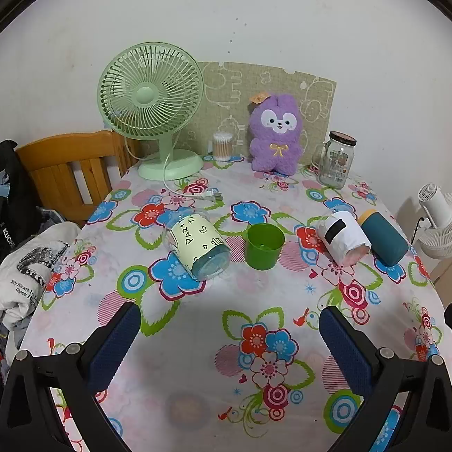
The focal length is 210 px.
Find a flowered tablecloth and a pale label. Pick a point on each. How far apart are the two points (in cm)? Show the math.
Flowered tablecloth: pixel (191, 347), depth ≈ 21.8 cm
Pale label: pixel (198, 247), depth ≈ 24.6 cm
Gap in the image plane ≈ 11.4 cm
Depth gap = 24.6 - 21.8 = 2.8 cm
Distance = √(gap in the image plane² + depth gap²) = √(11.4² + 2.8²) = 11.7 cm
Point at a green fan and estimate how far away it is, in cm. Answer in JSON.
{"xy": [152, 111], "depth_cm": 33.3}
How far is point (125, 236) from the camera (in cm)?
34.1
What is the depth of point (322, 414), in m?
0.159
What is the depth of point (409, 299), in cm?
26.2
